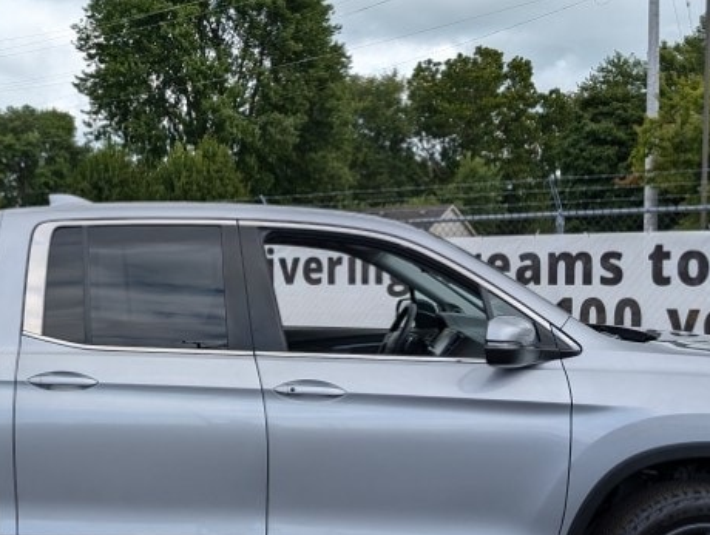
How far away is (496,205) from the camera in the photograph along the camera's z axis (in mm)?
56957

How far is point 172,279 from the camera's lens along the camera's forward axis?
4.21 m

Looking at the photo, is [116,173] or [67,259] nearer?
[67,259]

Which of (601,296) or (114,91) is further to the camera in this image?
(114,91)

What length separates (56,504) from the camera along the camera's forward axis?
393cm

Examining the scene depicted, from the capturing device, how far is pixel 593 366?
4.27 meters

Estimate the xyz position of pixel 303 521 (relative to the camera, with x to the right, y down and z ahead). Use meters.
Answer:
(-0.19, 0.94, 4.03)

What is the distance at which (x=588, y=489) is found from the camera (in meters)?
4.19

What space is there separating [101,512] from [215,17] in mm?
48071

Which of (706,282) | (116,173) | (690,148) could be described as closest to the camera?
(706,282)

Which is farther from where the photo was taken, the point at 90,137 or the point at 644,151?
the point at 90,137

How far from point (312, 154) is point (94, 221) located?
49132 mm

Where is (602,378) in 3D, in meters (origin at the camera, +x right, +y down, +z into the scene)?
(0.91, 0.42, 4.25)

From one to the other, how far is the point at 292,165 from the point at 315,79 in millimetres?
4158

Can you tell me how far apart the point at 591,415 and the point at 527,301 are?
49 centimetres

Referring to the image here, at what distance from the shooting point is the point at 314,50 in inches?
2020

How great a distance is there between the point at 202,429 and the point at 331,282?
25.9 ft

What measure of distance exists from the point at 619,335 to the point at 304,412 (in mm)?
1586

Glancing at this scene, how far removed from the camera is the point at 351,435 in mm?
4043

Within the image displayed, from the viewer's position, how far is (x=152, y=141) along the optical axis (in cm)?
4970

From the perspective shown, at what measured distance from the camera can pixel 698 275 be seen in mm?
9974

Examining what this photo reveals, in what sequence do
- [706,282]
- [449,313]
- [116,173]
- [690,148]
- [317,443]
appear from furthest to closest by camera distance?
[116,173] > [690,148] > [706,282] > [449,313] > [317,443]

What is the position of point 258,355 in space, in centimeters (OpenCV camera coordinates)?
(-36, 33, 411)
